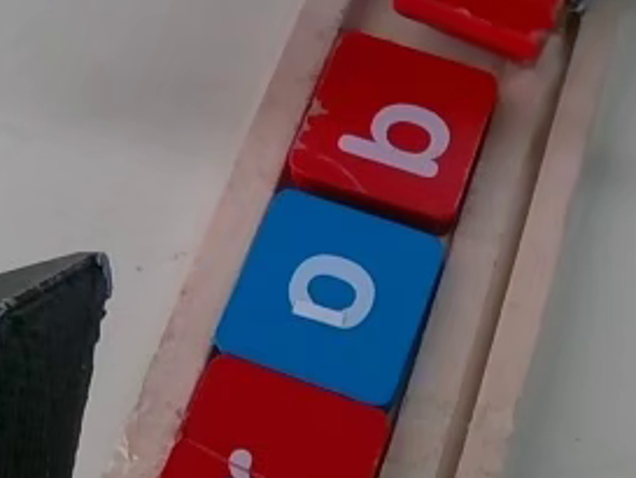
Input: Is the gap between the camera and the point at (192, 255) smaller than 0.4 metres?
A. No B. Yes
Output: B
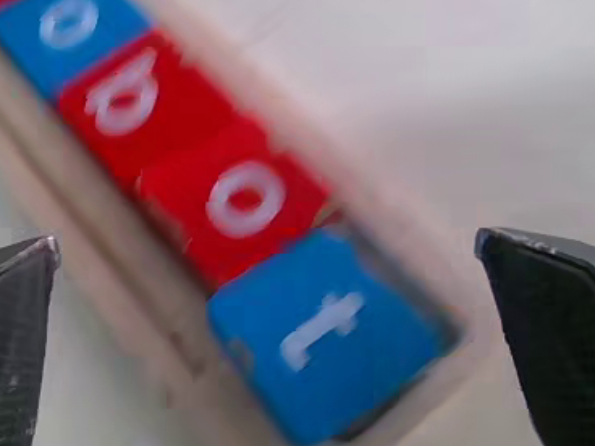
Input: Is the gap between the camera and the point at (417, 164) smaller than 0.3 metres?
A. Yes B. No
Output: A
